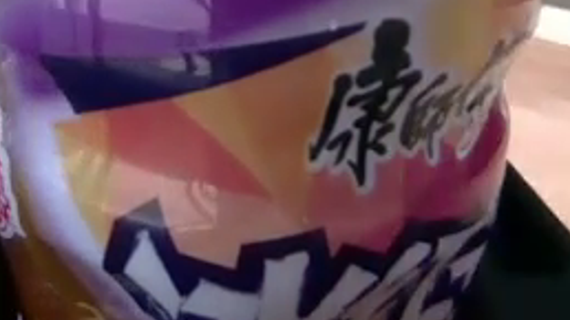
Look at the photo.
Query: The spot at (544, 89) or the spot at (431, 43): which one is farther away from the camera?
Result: the spot at (544, 89)
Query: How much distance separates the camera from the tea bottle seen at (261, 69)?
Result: 0.06 metres
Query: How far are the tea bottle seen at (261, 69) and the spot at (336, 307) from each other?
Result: 0.03 metres
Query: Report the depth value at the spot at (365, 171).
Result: 0.07 metres
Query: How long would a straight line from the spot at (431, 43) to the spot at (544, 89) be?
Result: 0.44 metres
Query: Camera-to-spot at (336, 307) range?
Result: 0.08 metres
